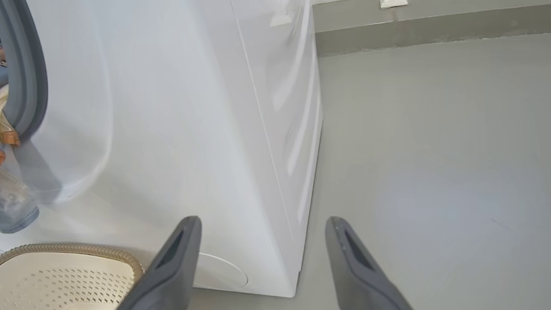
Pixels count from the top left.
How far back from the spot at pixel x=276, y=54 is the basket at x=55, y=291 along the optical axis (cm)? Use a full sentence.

The difference in camera distance, the basket at x=55, y=291 minus the spot at pixel x=276, y=54, is 14 centimeters.

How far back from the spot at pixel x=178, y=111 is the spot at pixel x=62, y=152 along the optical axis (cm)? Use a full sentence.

The difference in camera distance, the spot at pixel x=62, y=152 minus the spot at pixel x=178, y=111, is 8 centimeters.

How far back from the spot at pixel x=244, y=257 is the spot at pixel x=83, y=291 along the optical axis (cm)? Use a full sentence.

The difference in camera distance, the spot at pixel x=83, y=291 minus the spot at pixel x=244, y=257, is 11 centimeters.

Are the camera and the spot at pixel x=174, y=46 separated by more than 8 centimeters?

yes

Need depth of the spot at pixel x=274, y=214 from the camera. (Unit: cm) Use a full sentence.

The z-distance from the camera to the spot at pixel x=274, y=214 is 32 centimeters.

